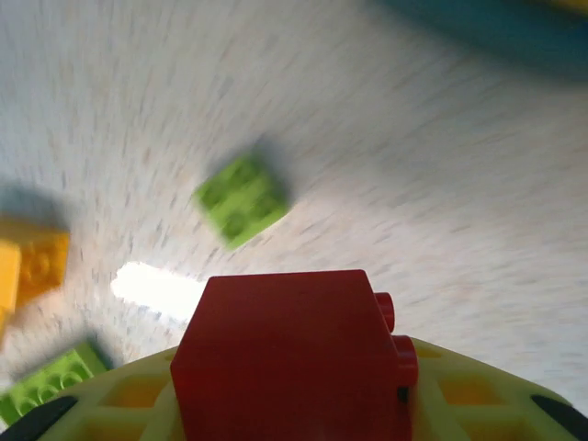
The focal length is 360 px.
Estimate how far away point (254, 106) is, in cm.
16.7
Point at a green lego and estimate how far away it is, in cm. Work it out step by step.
Location: (242, 197)
Edge pixels: (221, 170), (263, 229)
Size in the image = sqrt((263 - 221)^2 + (229 - 170)^2) = 72 px
True size ≈ 3.1 cm
Depth = focal length * true size / size in the image = 360 * 3.1 / 72 = 15.5 cm
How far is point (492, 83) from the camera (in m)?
0.156
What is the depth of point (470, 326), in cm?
17.6
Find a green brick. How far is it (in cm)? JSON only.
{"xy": [78, 365], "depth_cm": 18.8}
